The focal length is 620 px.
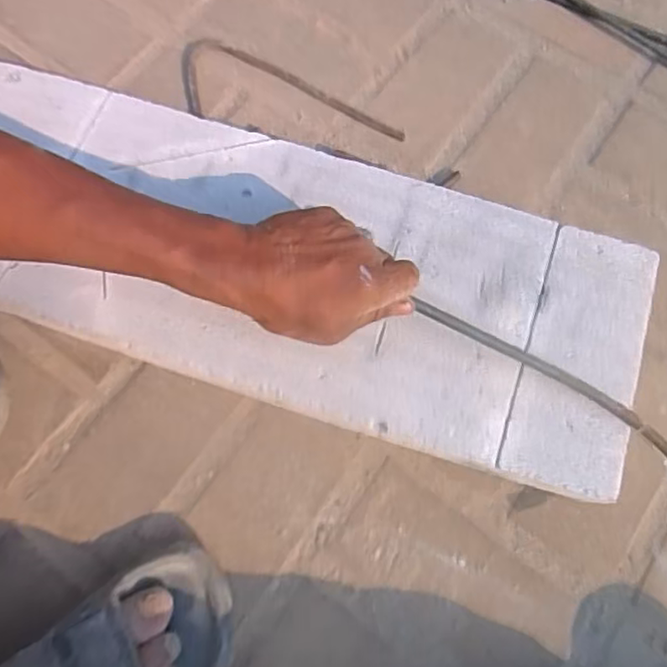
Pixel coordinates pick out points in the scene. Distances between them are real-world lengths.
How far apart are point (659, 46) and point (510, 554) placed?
0.504 meters

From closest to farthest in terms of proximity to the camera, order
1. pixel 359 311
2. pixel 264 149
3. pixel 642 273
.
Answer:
pixel 359 311, pixel 642 273, pixel 264 149

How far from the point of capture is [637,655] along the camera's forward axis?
47.7cm

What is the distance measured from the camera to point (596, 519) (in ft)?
1.638

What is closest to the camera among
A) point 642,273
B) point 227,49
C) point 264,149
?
point 642,273

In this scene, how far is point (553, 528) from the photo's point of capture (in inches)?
19.86

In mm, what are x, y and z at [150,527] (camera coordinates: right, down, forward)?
(-139, 146, 533)

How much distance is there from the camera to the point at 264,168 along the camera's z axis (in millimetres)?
513

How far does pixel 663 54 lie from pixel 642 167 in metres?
0.128

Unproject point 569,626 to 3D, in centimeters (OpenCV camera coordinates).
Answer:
(18.1, 21.5, 48.5)

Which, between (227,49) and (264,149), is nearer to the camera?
(264,149)

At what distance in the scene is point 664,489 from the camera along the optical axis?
1.633 feet

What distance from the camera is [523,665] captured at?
486 mm

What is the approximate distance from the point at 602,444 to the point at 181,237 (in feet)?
1.051

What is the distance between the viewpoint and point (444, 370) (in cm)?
46.8

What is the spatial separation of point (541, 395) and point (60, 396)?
39.8 cm

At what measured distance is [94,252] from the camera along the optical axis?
374 mm

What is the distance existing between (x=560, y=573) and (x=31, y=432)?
44.0cm

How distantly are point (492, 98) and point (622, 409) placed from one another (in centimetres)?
33.4

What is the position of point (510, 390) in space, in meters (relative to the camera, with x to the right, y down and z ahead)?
(0.133, 0.039, 0.458)

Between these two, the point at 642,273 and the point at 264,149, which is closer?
the point at 642,273

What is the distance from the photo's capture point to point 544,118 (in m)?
0.575
